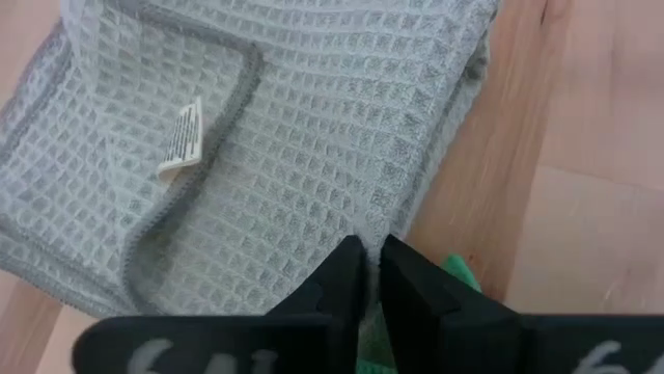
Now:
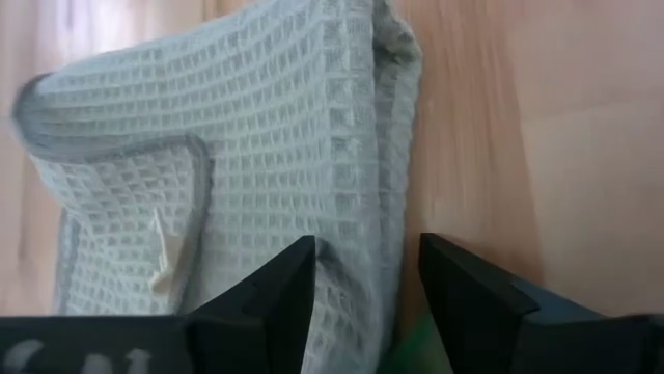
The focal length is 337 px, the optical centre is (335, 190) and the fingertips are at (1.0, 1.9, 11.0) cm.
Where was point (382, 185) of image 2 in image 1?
[421, 168]
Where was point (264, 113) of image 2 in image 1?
[327, 57]
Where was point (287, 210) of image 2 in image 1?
[318, 154]
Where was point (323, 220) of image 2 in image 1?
[354, 178]
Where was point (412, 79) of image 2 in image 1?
[472, 94]
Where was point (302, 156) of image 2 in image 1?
[349, 111]
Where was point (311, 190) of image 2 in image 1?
[350, 146]
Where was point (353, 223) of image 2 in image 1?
[389, 193]
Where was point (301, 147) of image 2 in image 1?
[350, 102]
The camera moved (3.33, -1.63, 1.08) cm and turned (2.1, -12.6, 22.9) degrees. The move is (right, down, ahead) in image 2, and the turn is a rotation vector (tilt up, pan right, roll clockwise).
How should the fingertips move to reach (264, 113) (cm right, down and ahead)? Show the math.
In image 1: (327, 57)
Lens distortion: small
Corrected for the turn = (327, 57) rotated by (-2.1, 12.6, -22.9) degrees = (351, 69)
Parallax in x = 351 - 264 = 87 px
Pixels from centre = 351 - 335 = 16 px
Depth = (focal length * move right - pixels from centre * move ahead) / parallax = (337 * 3.33 - 16 * 1.08) / 87 = (1122.21 - 17.28) / 87 = 1104.93 / 87 = 12.7 cm
Right of the camera = (x - centre x) * depth / focal length = (264 - 335) * 12.7 / 337 = -2.7 cm
Down from the camera = (y - centre y) * depth / focal length = (113 - 190) * 12.7 / 337 = -2.9 cm
From the fingertips = (right, down, depth) - fingertips = (-2.7, -2.9, 12.7) - (1.0, 1.9, 11.0) = (-3.7, -4.8, 1.7) cm
Would closing now pinch that exact spot? no
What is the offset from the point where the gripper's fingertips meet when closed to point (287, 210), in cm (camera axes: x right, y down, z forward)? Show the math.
In image 1: (318, 154)
Lens distortion: small
Corrected for the turn = (318, 154) rotated by (-2.1, 12.6, -22.9) degrees = (380, 161)
Parallax in x = 380 - 287 = 93 px
Pixels from centre = 380 - 335 = 45 px
Depth = (focal length * move right - pixels from centre * move ahead) / parallax = (337 * 3.33 - 45 * 1.08) / 93 = (1122.21 - 48.6) / 93 = 1073.61 / 93 = 11.5 cm
Right of the camera = (x - centre x) * depth / focal length = (287 - 335) * 11.5 / 337 = -1.6 cm
Down from the camera = (y - centre y) * depth / focal length = (210 - 190) * 11.5 / 337 = 0.7 cm
From the fingertips = (right, down, depth) - fingertips = (-1.6, 0.7, 11.5) - (1.0, 1.9, 11.0) = (-2.6, -1.2, 0.5) cm
Would closing now pinch that exact spot? maybe
